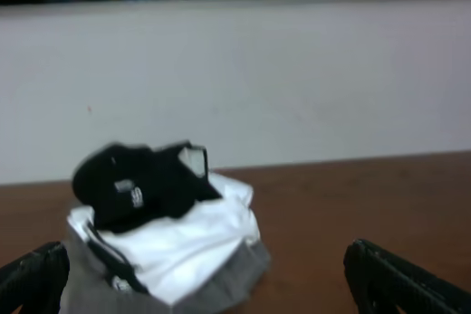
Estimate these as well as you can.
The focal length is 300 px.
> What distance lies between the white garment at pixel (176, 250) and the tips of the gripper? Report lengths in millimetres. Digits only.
269
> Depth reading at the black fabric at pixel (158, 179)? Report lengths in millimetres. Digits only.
370
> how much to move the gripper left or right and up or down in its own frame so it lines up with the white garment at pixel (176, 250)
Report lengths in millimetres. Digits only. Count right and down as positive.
(-37, 186)
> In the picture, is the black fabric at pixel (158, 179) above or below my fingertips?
above
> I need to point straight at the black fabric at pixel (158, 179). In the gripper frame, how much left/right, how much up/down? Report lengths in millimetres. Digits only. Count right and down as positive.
(-62, 123)
